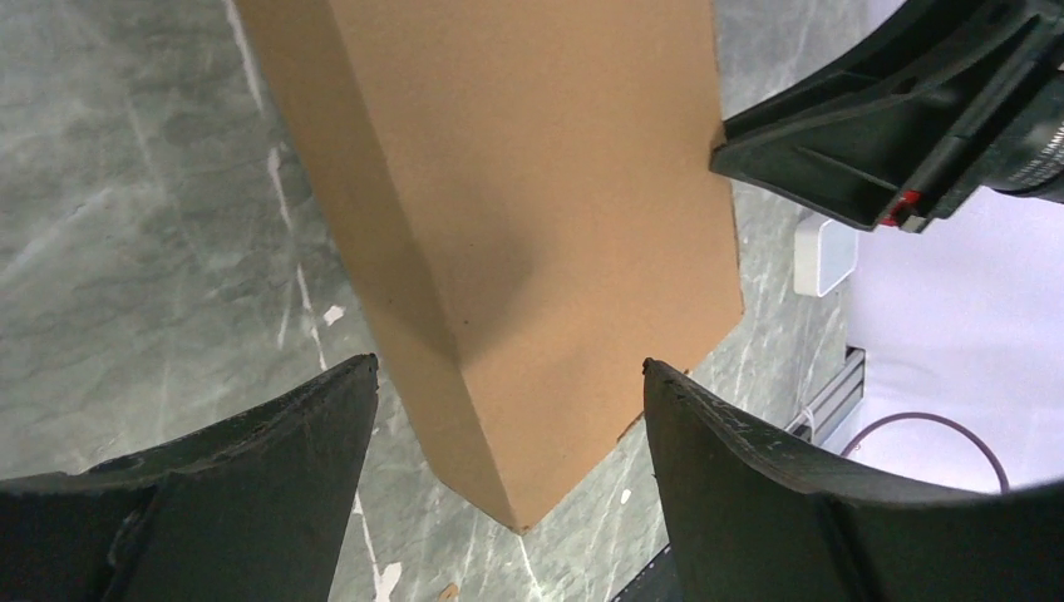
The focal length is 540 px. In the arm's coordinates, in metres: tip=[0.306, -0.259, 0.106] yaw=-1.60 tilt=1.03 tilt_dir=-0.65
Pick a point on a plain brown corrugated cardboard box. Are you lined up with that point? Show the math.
Plain brown corrugated cardboard box: at (503, 122)
Going straight down, the gripper lands at: (432, 347)
Error right in the picture ~ 0.019 m
Error up in the picture ~ 0.072 m
Picture right, in the arm's axes = (cos(yaw), sin(yaw)) = (cos(-1.60), sin(-1.60)) = (-0.029, -1.000)
Picture up, in the arm's axes = (-sin(yaw), cos(yaw)) = (1.000, -0.029)
Move = error right * picture right + error up * picture up = 0.019 * (-0.029, -1.000) + 0.072 * (1.000, -0.029) = (0.071, -0.021) m
Goal = tip + move = (0.306, -0.259) + (0.071, -0.021) = (0.377, -0.280) m
Length of the move = sqrt(0.071**2 + (-0.021)**2) = 0.074 m
Lined up (within 0.02 m)? 0.074 >= 0.02, so no
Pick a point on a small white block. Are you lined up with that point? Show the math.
Small white block: at (826, 238)
Going straight down, the gripper lands at: (432, 347)
Error right in the picture ~ 0.440 m
Error up in the picture ~ 0.039 m
Picture right, in the arm's axes = (cos(yaw), sin(yaw)) = (cos(-1.60), sin(-1.60)) = (-0.029, -1.000)
Picture up, in the arm's axes = (-sin(yaw), cos(yaw)) = (1.000, -0.029)
Move = error right * picture right + error up * picture up = 0.440 * (-0.029, -1.000) + 0.039 * (1.000, -0.029) = (0.026, -0.441) m
Goal = tip + move = (0.306, -0.259) + (0.026, -0.441) = (0.332, -0.700) m
Length of the move = sqrt(0.026**2 + (-0.441)**2) = 0.442 m
Lined up (within 0.02 m)? 0.442 >= 0.02, so no
